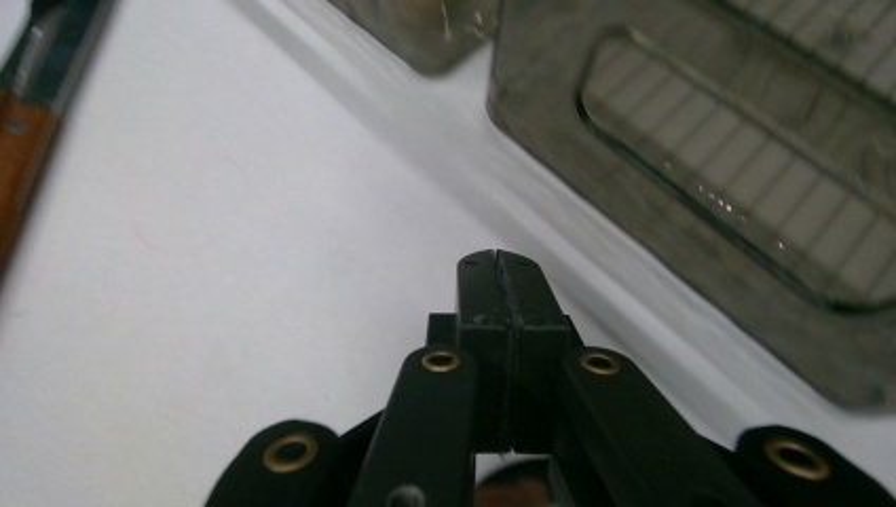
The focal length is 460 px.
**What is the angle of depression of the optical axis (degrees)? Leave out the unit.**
68

